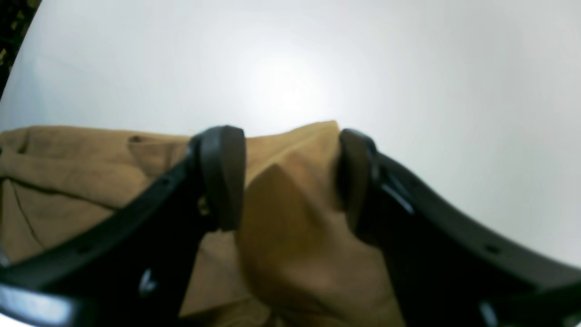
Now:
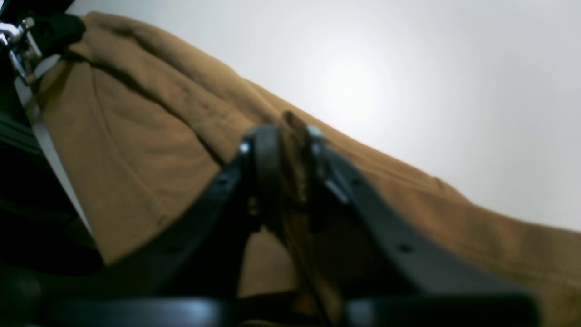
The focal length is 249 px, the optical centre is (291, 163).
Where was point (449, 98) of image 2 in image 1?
[275, 121]
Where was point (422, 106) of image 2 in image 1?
[259, 135]
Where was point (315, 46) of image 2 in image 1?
[171, 106]
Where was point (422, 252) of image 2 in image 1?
on the gripper
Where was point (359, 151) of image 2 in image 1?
hidden
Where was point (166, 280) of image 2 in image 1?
on the gripper
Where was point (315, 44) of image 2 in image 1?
[171, 105]
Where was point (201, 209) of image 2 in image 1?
on the gripper
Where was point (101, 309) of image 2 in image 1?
on the gripper
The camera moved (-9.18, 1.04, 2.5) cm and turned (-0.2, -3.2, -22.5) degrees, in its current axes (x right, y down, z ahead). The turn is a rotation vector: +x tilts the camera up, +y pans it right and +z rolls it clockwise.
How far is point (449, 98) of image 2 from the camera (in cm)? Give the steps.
Same point in image 1: (275, 121)
Lens distortion: small
Corrected for the turn = (275, 121) rotated by (0.2, 3.2, 22.5) degrees = (306, 120)
Shift in x = 306 - 449 = -143 px
Pixels from centre = 306 - 291 = 15 px
Depth = (focal length * move right - pixels from centre * move ahead) / shift = (249 * (-9.18) - 15 * 2.5) / (-143) = (-2285.82 - 37.5) / (-143) = -2323.32 / (-143) = 16.2 cm
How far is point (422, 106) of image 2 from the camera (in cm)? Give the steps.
Same point in image 1: (259, 135)
Lens distortion: small
Corrected for the turn = (259, 135) rotated by (0.2, 3.2, 22.5) degrees = (286, 127)
Shift in x = 286 - 422 = -136 px
Pixels from centre = 286 - 291 = -5 px
Depth = (focal length * move right - pixels from centre * move ahead) / shift = (249 * (-9.18) - (-5) * 2.5) / (-136) = (-2285.82 - (-12.5)) / (-136) = -2273.32 / (-136) = 16.7 cm
